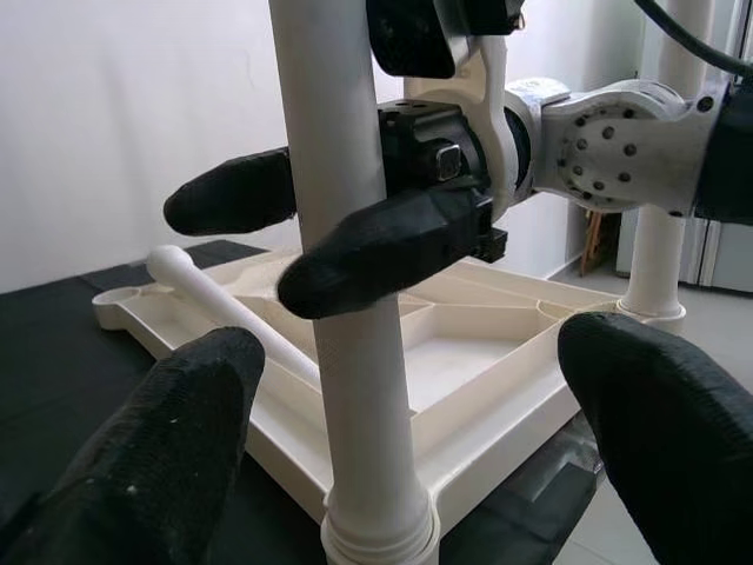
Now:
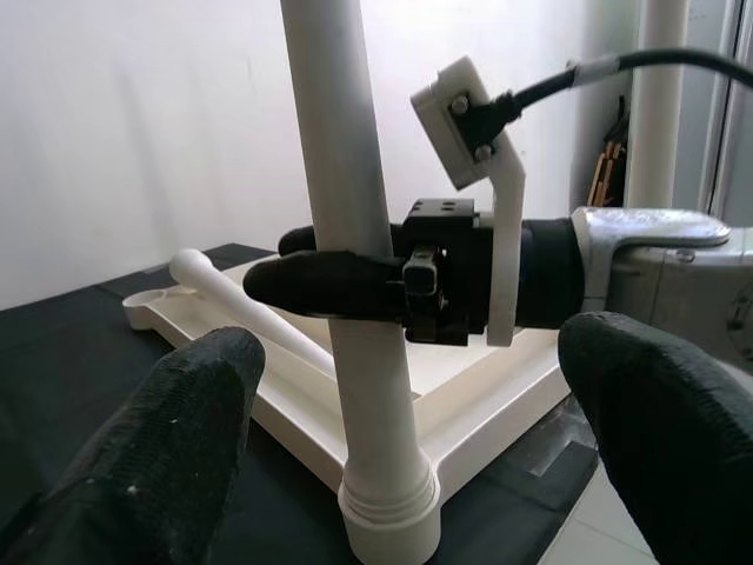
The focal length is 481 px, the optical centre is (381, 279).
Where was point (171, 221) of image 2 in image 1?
[151, 216]
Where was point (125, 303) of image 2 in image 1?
[95, 300]
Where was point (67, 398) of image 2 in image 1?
[25, 400]
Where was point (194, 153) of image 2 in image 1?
[180, 147]
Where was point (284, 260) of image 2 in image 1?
moved
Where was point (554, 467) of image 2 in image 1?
[551, 496]
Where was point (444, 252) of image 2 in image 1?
moved
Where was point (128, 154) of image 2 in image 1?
[110, 144]
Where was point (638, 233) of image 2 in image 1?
moved
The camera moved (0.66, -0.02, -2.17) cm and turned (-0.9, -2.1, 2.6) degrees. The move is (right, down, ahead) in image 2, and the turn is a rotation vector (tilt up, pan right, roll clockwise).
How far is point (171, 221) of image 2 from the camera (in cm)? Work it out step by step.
Same point in image 1: (151, 216)
Lens distortion: small
Corrected for the turn = (151, 216) rotated by (0.9, 2.1, -2.6) degrees = (169, 219)
Shift in x = 169 - 171 = -2 px, too small to triangulate
Estimated depth ~ 80.9 cm
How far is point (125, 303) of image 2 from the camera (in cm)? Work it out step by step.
Same point in image 1: (95, 300)
Lens distortion: small
Corrected for the turn = (95, 300) rotated by (0.9, 2.1, -2.6) degrees = (120, 304)
Shift in x = 120 - 125 = -5 px, too small to triangulate
Estimated depth ~ 52.6 cm
